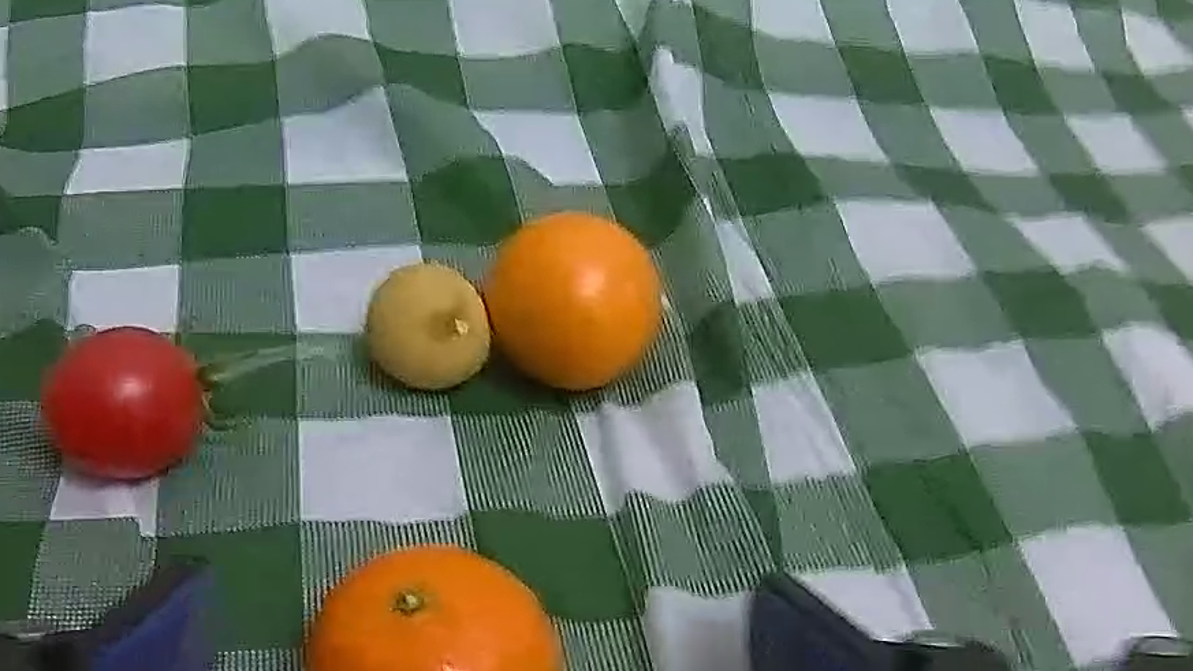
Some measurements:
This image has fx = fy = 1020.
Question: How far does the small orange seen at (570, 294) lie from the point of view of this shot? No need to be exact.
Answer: I'd estimate 21 cm.

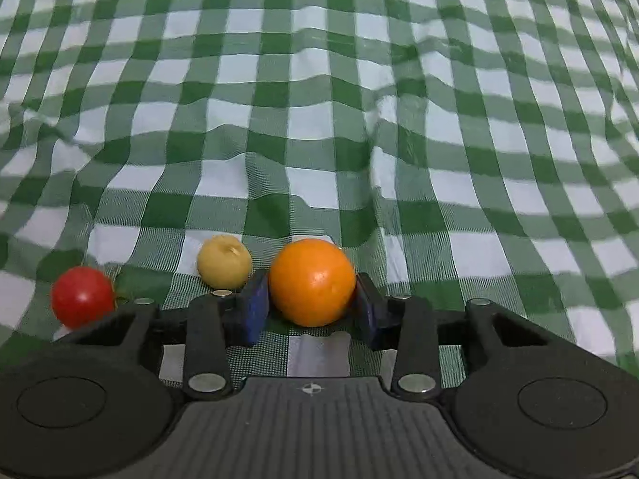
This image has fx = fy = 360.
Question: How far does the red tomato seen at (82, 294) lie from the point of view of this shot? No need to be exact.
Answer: I'd estimate 12 cm.

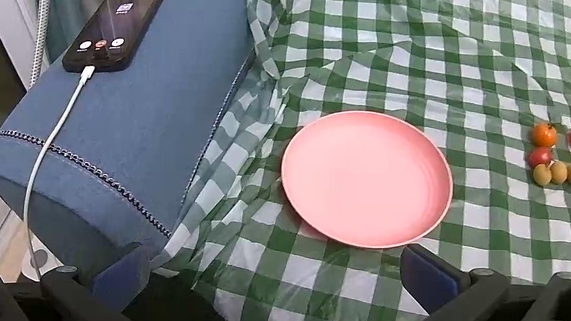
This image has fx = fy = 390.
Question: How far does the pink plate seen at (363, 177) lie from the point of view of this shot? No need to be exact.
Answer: I'd estimate 44 cm.

